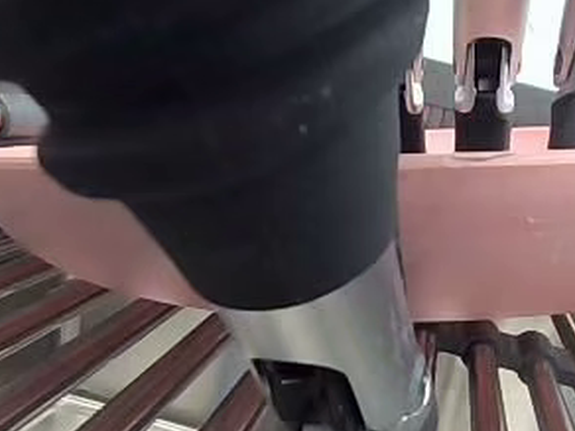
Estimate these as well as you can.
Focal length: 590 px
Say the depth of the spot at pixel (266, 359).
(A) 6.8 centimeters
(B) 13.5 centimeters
A
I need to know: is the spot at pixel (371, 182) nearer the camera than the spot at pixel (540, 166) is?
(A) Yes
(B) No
A
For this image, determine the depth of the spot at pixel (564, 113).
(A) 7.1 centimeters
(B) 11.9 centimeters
B
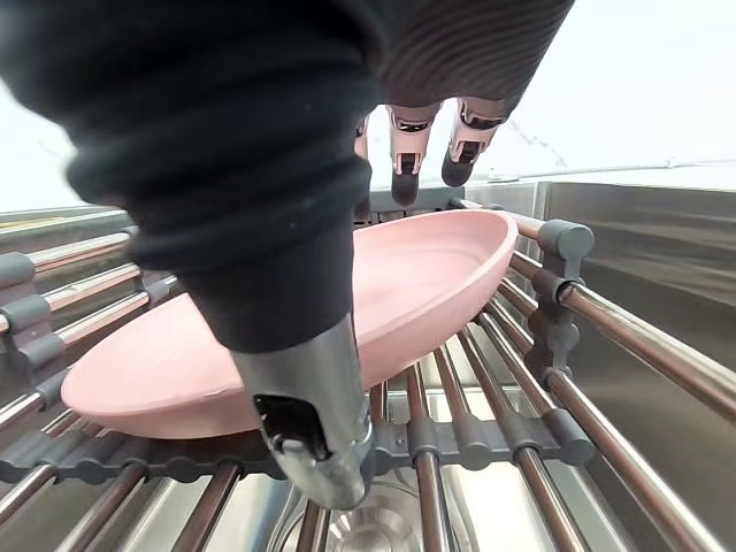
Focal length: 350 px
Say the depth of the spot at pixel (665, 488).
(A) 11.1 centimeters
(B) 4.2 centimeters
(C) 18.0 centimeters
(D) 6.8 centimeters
D
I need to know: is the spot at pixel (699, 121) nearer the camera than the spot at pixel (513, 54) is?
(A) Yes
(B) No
B
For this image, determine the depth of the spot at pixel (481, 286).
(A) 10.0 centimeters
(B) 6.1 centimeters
A
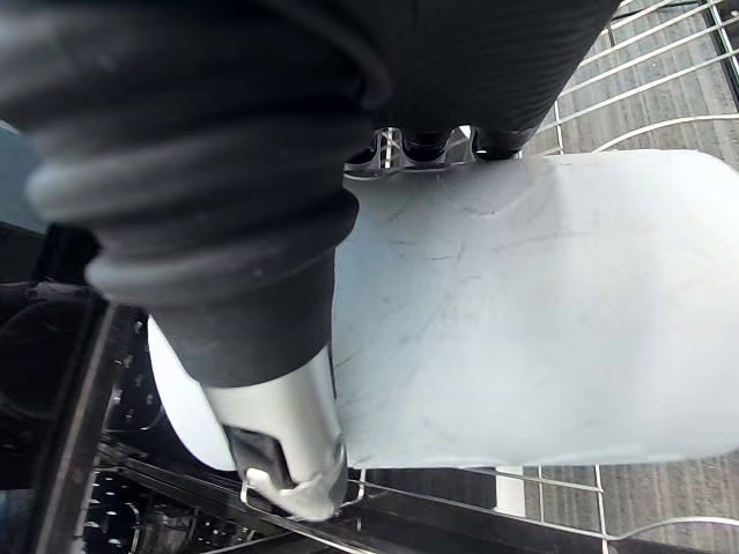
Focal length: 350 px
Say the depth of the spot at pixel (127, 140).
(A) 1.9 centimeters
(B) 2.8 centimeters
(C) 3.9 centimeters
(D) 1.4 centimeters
C
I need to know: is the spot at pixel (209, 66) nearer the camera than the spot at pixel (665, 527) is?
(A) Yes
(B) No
A
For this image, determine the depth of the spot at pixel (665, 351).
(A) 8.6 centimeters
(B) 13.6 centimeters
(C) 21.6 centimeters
A
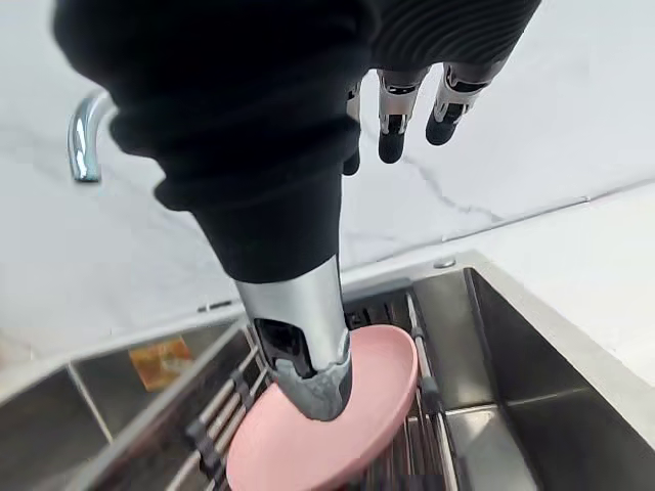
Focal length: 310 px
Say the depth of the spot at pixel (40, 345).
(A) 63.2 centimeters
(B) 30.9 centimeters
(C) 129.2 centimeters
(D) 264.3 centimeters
A
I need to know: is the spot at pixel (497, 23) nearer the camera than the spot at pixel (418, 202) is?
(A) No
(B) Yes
B
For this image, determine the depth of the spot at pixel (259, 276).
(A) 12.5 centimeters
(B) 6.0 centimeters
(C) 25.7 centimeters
B
